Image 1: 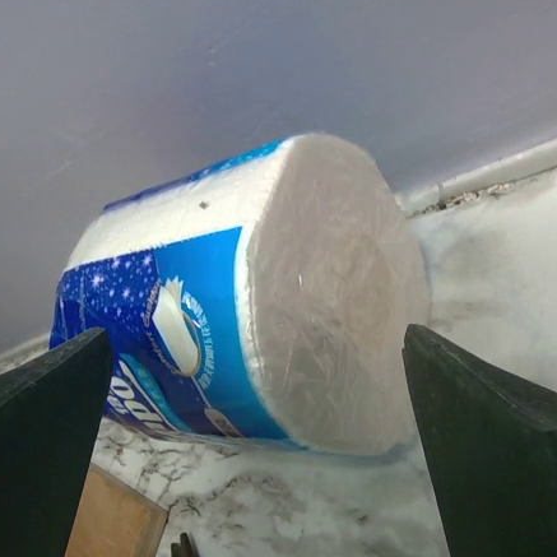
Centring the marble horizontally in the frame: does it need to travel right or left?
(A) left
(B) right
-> A
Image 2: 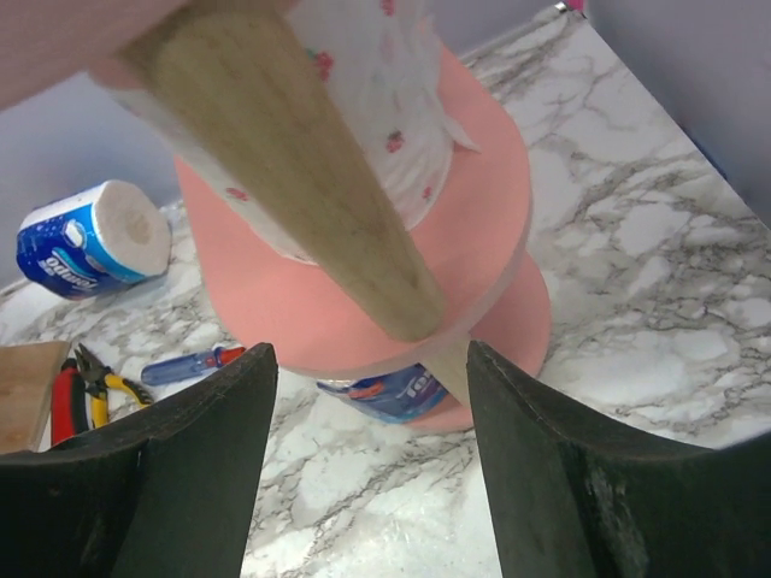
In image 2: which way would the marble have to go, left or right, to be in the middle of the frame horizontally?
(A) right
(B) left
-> B
